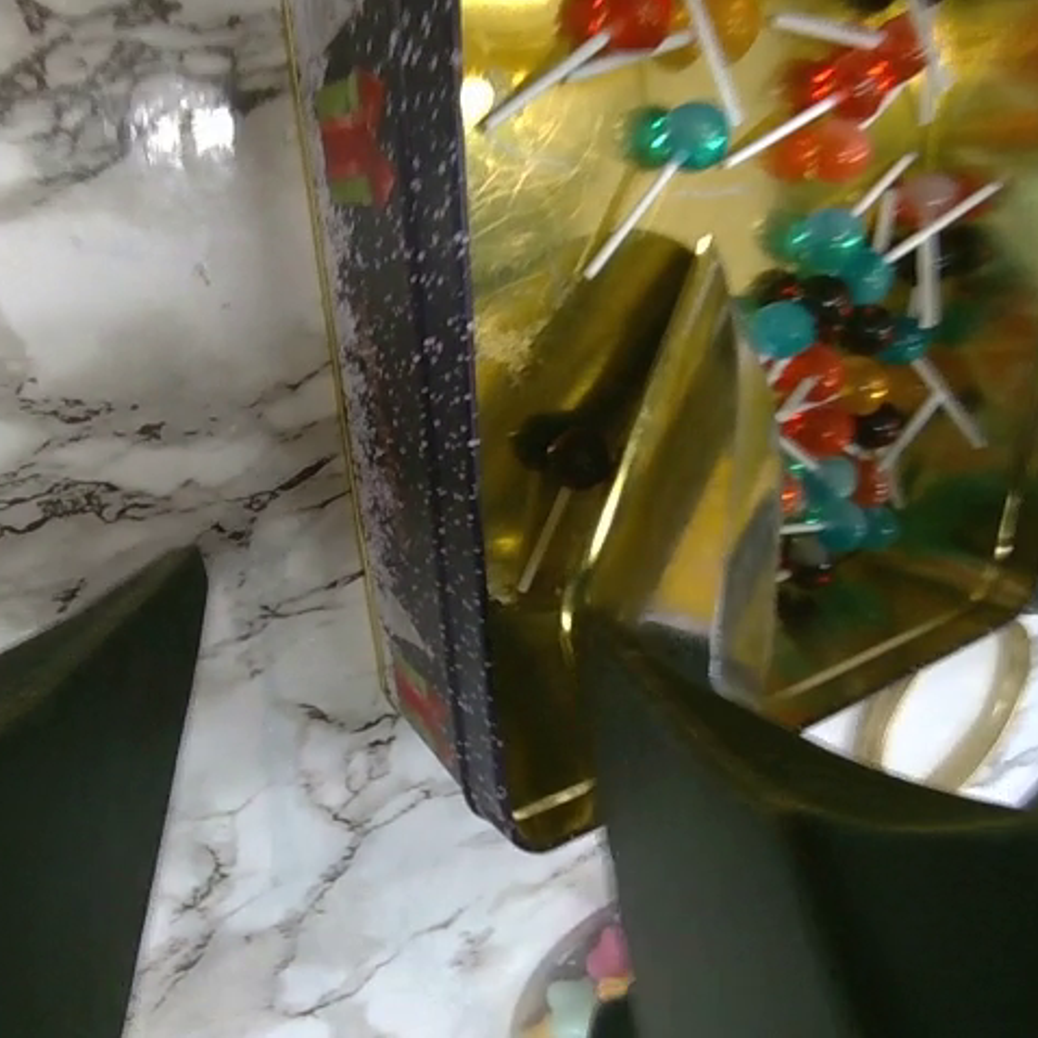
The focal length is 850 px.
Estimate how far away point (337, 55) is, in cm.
13.1
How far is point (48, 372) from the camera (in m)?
0.149
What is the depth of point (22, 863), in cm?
8.8
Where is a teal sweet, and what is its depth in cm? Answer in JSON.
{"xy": [782, 326], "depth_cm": 20.6}
